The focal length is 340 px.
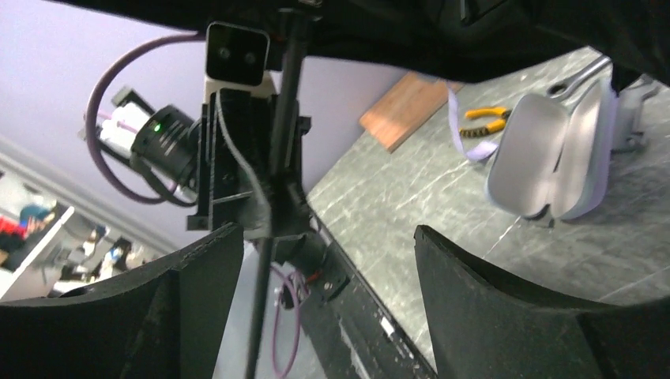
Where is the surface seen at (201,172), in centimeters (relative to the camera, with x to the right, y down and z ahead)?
(-9.5, -1.1, 23.4)

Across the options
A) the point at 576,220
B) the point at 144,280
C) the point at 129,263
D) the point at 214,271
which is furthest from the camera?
the point at 129,263

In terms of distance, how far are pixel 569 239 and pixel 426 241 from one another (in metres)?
0.33

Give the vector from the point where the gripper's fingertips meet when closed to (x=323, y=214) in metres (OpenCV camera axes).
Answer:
(-0.033, 0.040, 0.609)

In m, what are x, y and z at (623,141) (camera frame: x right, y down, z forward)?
(0.331, -0.054, 0.397)

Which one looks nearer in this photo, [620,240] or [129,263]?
[620,240]

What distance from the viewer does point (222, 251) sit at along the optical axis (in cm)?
12.4

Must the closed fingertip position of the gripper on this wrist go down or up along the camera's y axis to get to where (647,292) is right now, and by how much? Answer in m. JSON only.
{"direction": "down", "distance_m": 0.073}

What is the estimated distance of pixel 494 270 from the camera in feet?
0.31

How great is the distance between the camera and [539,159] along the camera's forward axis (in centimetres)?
44.6

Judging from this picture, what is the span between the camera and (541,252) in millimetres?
383

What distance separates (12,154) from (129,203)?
22.0 cm

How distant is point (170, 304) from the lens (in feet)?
0.29

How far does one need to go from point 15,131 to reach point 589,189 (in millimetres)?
965

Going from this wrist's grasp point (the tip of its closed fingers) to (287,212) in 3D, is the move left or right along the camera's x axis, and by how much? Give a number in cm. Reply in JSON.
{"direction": "left", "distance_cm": 2.0}

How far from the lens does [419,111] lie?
72.8 centimetres

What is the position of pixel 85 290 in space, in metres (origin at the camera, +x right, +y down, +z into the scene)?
(-0.059, 0.024, 0.078)

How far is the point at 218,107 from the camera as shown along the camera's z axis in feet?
0.73

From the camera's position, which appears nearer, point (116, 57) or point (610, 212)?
point (610, 212)

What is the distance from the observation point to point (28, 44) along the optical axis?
24.74 inches

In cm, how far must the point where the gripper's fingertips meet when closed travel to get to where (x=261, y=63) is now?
16.2

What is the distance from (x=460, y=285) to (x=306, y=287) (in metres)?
0.56

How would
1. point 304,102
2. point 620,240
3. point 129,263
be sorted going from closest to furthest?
point 620,240
point 304,102
point 129,263

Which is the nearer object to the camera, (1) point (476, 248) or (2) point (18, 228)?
(1) point (476, 248)

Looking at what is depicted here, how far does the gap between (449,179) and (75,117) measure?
2.428 feet

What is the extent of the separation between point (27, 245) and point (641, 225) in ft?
14.91

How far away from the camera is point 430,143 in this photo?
0.65m
